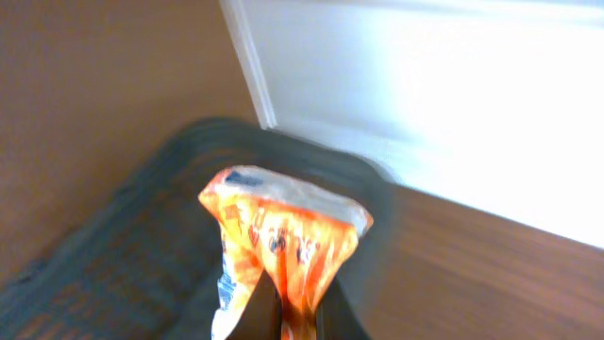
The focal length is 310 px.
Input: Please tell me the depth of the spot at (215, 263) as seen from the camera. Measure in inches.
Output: 18.5 inches or so.
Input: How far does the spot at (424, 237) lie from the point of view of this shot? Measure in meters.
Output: The depth is 0.582 meters.
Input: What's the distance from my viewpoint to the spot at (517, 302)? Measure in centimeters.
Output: It's about 48.9 centimeters away.
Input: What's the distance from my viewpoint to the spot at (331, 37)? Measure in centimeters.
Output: Looks like 52.3 centimeters.
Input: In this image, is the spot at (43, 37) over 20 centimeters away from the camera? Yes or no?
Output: Yes
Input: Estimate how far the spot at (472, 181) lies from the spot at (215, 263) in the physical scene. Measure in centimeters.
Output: Just about 48.5 centimeters.
